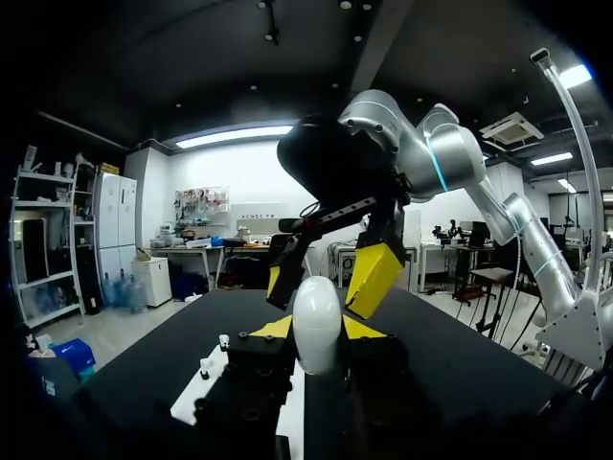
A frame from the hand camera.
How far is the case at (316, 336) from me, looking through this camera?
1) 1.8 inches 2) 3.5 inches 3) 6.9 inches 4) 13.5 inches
2
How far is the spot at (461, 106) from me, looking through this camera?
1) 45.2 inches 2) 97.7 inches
2
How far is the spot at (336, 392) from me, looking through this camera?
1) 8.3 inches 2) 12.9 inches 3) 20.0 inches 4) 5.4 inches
1
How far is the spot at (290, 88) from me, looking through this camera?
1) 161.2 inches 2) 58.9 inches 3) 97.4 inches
3
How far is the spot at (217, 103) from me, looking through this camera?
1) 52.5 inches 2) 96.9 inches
2
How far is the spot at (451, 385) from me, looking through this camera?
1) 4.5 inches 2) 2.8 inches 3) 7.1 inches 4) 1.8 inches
3
